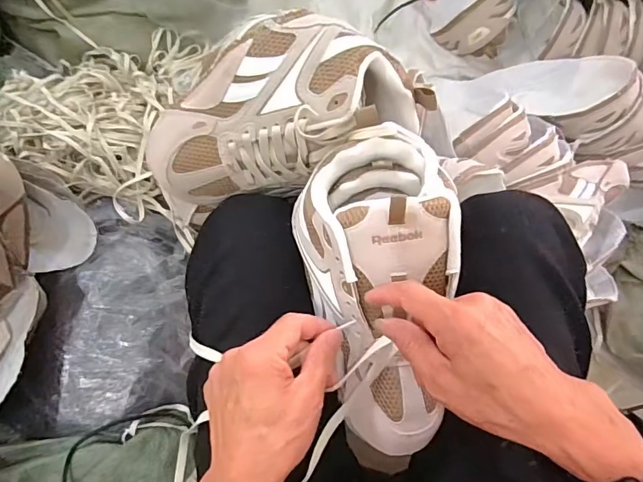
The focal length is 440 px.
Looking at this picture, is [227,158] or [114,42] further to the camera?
[114,42]

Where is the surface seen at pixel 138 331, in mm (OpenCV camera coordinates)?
(-267, 132, 633)

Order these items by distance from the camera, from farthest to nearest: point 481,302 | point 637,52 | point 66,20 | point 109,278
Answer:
point 66,20, point 637,52, point 109,278, point 481,302

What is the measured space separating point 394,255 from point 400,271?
1.3 cm

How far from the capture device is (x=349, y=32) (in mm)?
344

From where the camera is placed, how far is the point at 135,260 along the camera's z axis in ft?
2.27

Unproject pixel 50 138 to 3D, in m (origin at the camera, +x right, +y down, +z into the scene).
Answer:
(-0.436, -0.165, 0.700)

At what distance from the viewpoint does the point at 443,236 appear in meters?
0.30

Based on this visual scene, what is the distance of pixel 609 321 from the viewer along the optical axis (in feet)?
2.39

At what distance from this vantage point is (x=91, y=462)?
0.58 metres

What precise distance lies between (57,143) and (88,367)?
0.36 meters

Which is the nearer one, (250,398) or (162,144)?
(250,398)

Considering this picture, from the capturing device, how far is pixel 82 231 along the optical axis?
68.2cm

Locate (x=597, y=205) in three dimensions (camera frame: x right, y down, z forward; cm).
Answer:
(36.4, -4.7, 57.4)

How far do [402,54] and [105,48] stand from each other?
59.9cm

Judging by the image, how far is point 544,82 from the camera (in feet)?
2.62

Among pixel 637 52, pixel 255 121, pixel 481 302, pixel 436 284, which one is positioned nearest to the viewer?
pixel 481 302

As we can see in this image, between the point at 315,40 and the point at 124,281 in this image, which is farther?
the point at 124,281

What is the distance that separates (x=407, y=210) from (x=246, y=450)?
6.99 inches

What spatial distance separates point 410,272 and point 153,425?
1.625 ft

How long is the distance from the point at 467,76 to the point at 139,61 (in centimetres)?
66.9

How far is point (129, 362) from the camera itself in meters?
0.62

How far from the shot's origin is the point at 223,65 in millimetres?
348
